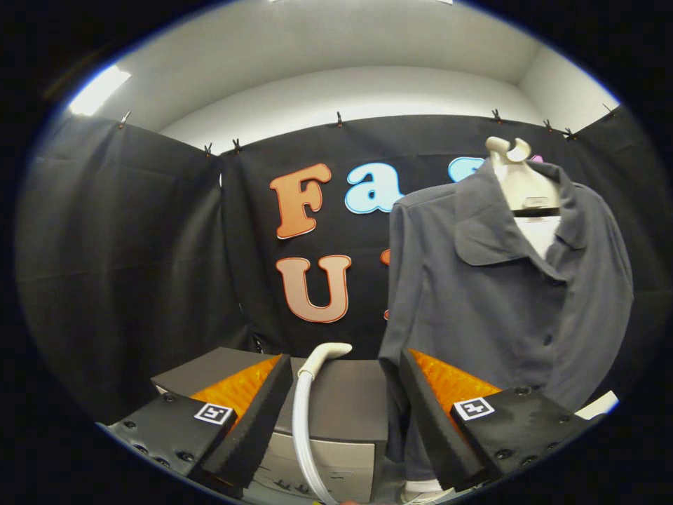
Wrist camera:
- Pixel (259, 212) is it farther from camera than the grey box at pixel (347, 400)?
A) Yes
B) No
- A
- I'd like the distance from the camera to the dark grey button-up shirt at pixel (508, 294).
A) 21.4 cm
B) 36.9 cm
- A
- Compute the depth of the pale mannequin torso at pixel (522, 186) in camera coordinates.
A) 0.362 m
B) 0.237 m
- B
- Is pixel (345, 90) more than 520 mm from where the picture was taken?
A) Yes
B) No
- A
